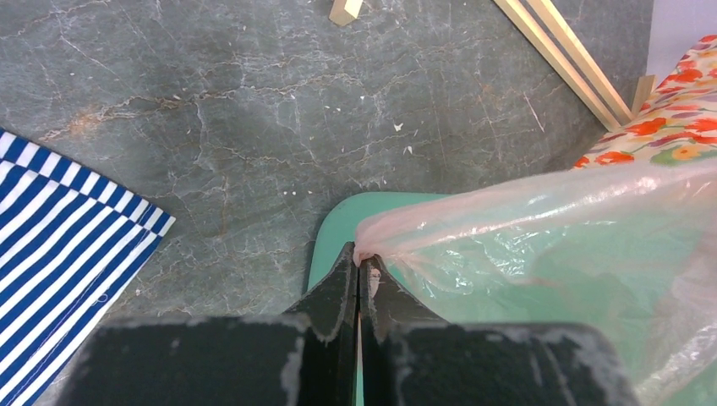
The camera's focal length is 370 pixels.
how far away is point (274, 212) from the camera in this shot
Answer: 27.5 centimetres.
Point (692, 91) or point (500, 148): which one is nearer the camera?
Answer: Point (500, 148).
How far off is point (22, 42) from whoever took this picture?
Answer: 18.6 centimetres.
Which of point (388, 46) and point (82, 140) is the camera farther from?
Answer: Point (388, 46).
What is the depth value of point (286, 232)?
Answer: 28.2 centimetres.
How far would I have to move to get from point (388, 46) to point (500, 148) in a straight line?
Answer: 19.4 centimetres.
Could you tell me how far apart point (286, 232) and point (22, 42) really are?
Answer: 18.2 centimetres.
